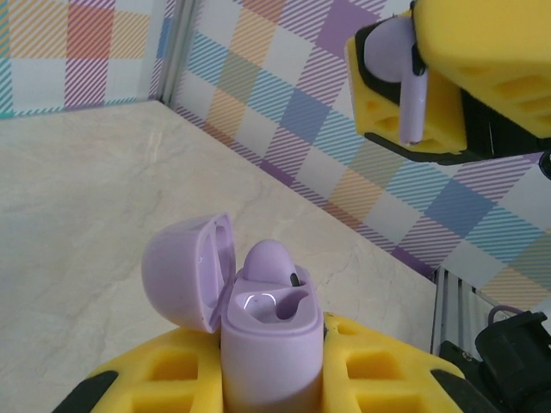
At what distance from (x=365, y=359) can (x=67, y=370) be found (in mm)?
310

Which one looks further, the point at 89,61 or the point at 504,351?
the point at 89,61

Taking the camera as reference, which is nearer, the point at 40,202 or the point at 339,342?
the point at 339,342

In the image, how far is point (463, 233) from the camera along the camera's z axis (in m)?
0.64

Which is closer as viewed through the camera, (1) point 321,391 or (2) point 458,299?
(1) point 321,391

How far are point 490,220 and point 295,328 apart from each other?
0.68m

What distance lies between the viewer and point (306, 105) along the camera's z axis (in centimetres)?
69.8

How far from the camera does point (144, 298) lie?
36.8cm

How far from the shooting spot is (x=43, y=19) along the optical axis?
512mm

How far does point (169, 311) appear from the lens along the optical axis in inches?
2.55

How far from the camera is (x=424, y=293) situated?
23.04 inches

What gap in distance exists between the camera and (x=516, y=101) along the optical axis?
0.09 meters

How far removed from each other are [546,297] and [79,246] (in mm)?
773

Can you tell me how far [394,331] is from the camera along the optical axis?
480 millimetres

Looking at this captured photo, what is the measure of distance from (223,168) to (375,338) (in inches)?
23.58

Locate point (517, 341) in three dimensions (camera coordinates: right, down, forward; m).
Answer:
(0.253, 0.137, 0.342)

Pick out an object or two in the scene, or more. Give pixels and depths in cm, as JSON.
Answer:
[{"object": "purple charging case", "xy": [269, 335], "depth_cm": 5.8}]

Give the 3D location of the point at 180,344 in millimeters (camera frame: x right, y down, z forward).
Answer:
(-19, 29, 70)
